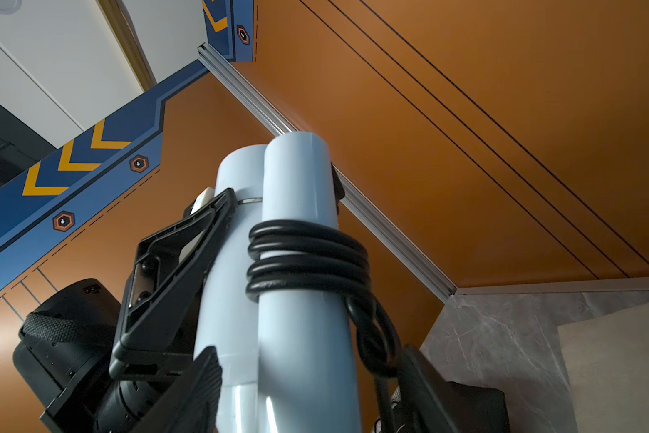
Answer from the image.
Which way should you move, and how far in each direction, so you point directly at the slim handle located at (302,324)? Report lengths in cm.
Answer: Shift 0.3 cm to the left and 1.7 cm up.
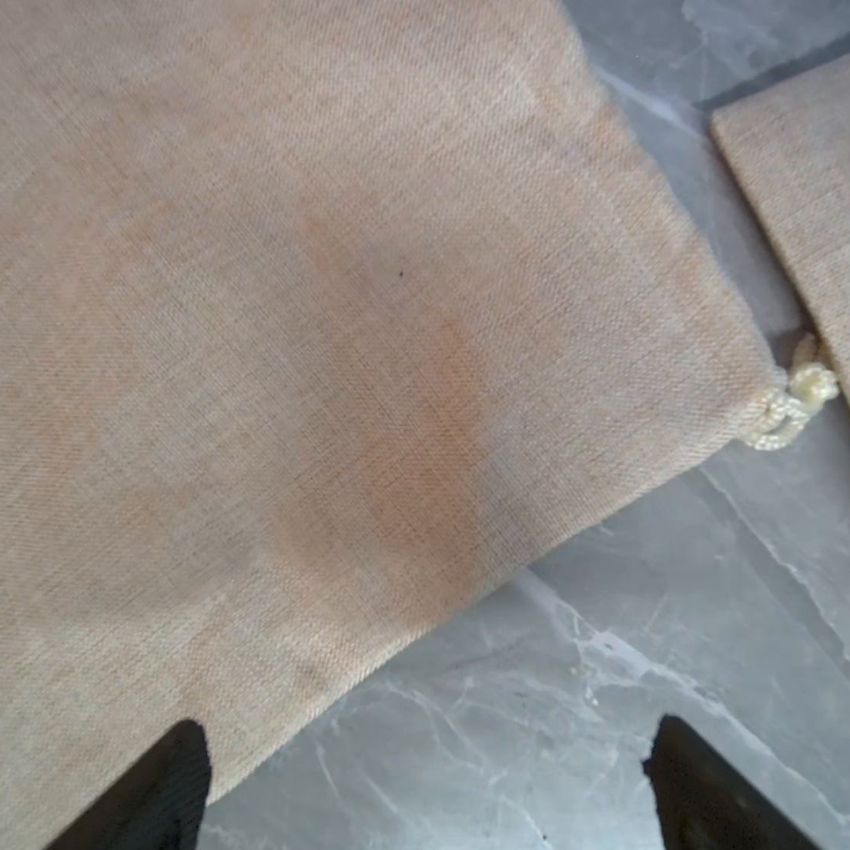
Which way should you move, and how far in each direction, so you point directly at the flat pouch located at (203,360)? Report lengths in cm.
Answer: Shift 6.1 cm to the left and 4.6 cm up.
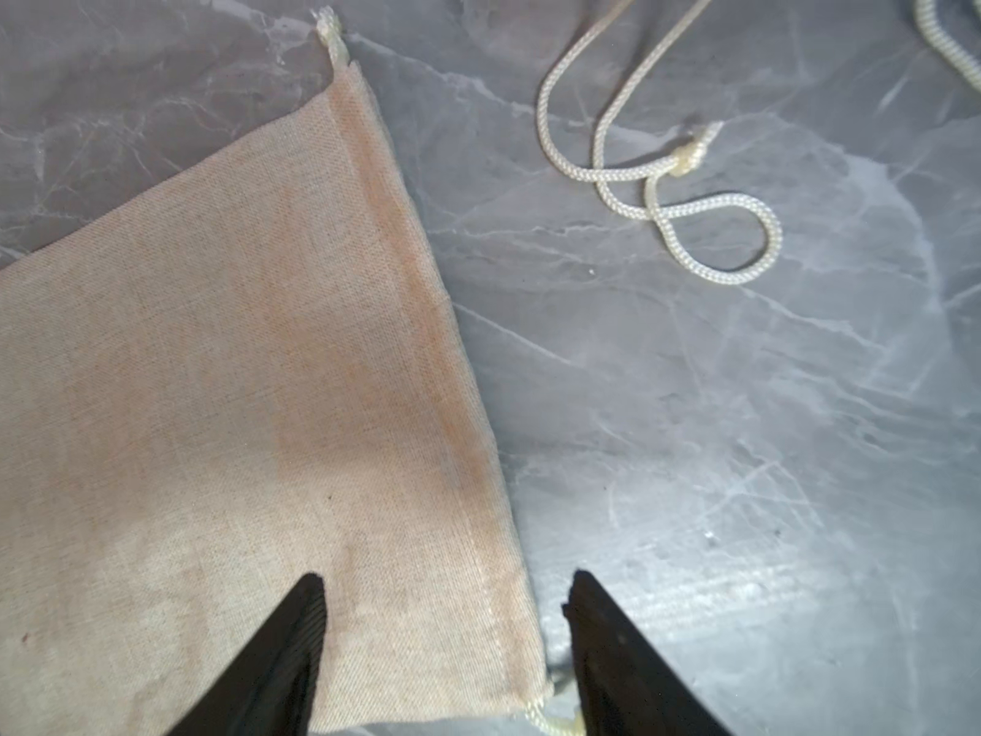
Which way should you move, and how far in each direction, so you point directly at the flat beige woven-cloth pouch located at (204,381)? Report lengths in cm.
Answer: Shift 10.0 cm to the left and 0.5 cm up.
